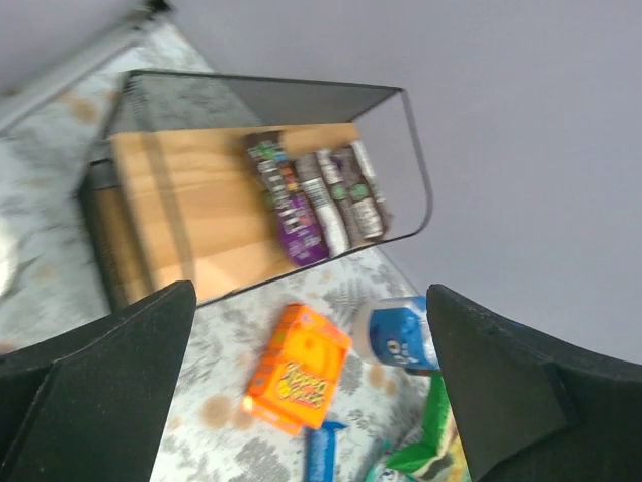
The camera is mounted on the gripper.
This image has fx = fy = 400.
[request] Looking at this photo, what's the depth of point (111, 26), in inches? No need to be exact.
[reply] Approx. 19 inches.
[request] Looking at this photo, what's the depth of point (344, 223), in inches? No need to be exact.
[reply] Approx. 17 inches.
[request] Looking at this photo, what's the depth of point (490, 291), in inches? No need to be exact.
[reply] Approx. 28 inches.
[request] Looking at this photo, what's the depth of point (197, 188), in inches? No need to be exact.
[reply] Approx. 14 inches.
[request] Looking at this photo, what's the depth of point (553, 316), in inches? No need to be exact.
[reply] Approx. 27 inches.
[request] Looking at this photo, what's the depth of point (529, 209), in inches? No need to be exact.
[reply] Approx. 21 inches.
